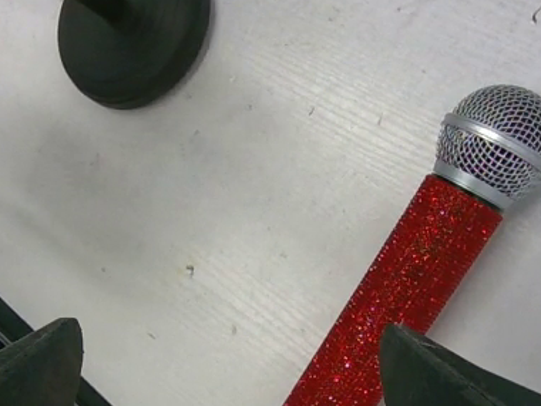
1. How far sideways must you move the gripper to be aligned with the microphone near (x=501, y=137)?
Right: 10.8cm.
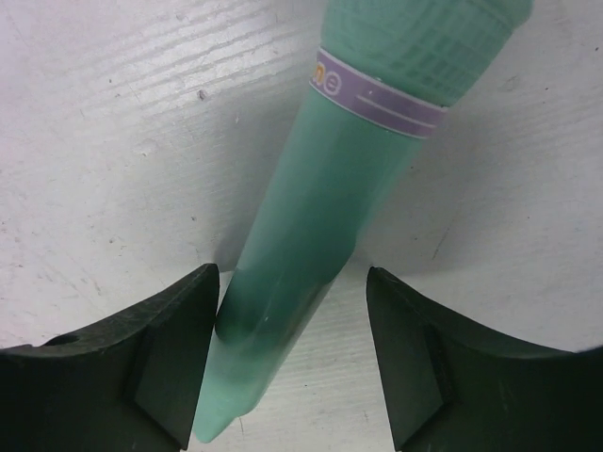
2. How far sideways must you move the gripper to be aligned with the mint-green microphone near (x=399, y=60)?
Right: 2.4cm.
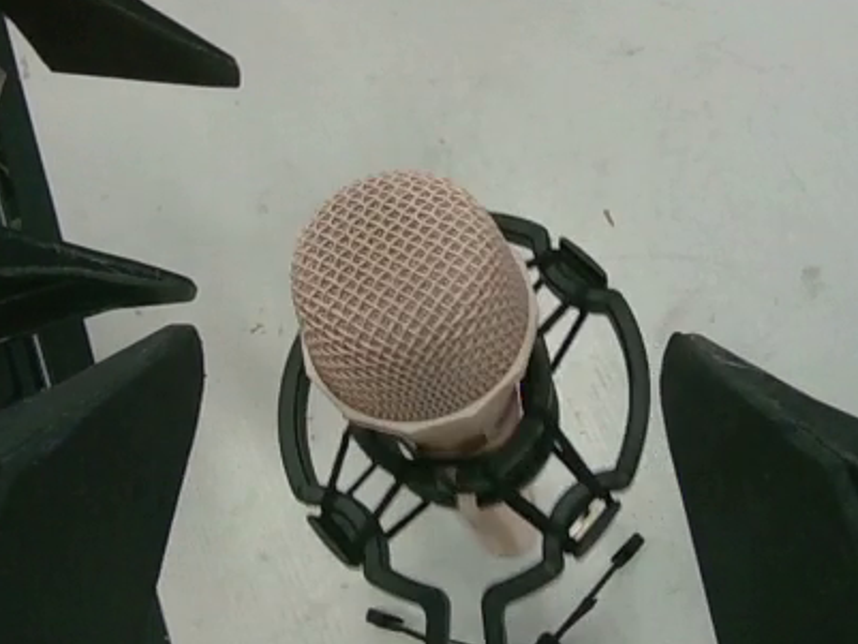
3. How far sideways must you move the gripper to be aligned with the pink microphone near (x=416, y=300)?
Left: 0.3cm.
